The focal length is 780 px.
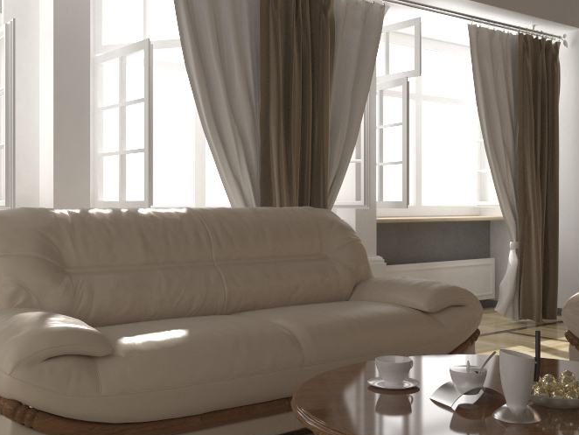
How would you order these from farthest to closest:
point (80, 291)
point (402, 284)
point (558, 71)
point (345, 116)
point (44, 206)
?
point (558, 71), point (345, 116), point (44, 206), point (402, 284), point (80, 291)

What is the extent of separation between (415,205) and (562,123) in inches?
53.4

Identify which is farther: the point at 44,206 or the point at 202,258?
the point at 44,206

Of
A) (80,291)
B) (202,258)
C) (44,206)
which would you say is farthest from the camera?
(44,206)

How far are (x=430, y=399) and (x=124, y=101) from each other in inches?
115

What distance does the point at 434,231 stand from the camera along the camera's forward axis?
6376mm

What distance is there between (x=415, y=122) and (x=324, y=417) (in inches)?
187

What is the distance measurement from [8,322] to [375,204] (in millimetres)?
3400

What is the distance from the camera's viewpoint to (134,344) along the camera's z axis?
2521 millimetres

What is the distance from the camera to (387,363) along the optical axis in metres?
2.18

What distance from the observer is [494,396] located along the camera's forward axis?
2.10 m

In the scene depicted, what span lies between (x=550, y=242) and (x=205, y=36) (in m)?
3.30

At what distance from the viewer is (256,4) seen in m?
4.38

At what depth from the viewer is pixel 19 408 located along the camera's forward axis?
88.1 inches

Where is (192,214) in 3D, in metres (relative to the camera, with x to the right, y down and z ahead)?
(-0.42, -0.01, 3.41)

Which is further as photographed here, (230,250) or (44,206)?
(44,206)

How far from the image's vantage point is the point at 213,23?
4.18 m

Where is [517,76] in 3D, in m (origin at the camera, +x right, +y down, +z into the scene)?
(1.75, -1.08, 5.88)

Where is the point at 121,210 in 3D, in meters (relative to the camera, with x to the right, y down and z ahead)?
(-0.70, -0.03, 3.25)

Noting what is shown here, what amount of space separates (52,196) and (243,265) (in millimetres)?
1285

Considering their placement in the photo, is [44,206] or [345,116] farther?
[345,116]

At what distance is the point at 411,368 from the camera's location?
8.04 feet

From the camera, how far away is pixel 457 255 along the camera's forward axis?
6561 mm
